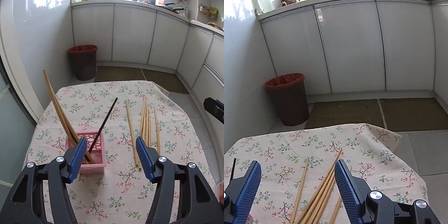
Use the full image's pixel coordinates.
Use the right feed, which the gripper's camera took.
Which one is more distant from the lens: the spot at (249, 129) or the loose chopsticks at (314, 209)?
The spot at (249, 129).

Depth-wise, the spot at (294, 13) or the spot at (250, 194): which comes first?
The spot at (250, 194).

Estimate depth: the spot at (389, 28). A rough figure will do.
~915 mm.

